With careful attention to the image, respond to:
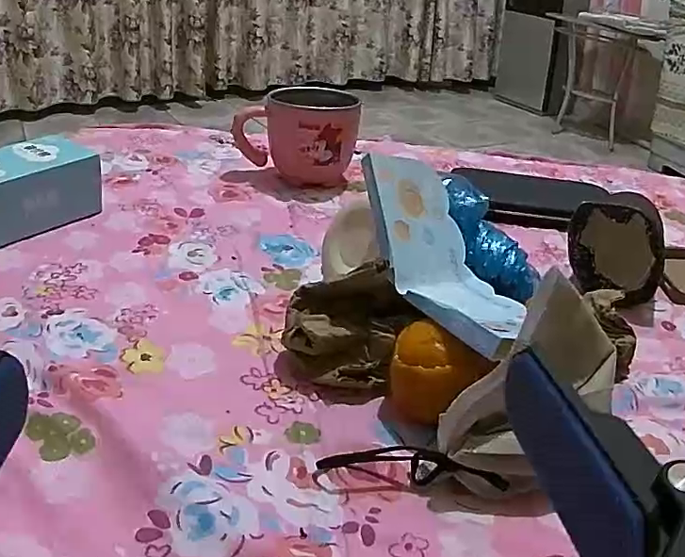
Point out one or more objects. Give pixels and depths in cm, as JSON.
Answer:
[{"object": "light-blue card package", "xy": [419, 244], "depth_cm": 29.4}, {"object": "blue plastic wrapper", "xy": [490, 239], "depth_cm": 31.3}, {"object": "tissue box", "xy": [19, 192], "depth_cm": 33.5}, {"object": "orange peel", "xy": [429, 371], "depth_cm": 24.2}, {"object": "pink floral cloth", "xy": [170, 536], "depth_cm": 18.6}, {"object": "beige paper bag", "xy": [565, 338], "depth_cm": 22.0}]

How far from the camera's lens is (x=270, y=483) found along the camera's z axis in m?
0.215

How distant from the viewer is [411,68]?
2.870m

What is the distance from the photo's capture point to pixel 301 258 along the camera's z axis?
37.2 centimetres

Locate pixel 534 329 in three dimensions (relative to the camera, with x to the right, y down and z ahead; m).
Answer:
(0.073, 0.021, 0.213)

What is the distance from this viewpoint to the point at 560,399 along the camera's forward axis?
96mm

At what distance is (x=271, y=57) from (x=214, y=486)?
8.320ft

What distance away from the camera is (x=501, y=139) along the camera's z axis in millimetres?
2297

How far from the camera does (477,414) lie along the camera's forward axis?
8.55 inches

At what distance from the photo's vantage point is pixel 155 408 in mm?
241

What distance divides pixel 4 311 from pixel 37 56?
6.879ft

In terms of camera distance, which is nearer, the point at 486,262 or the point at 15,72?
the point at 486,262

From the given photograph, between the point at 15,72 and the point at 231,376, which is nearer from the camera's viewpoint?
the point at 231,376

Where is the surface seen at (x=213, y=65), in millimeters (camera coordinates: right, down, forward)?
(-551, -919, 2359)

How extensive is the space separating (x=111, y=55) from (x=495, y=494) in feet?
7.632

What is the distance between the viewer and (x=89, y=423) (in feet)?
0.740

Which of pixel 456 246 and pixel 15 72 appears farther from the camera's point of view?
pixel 15 72

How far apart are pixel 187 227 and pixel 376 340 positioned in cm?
18.7
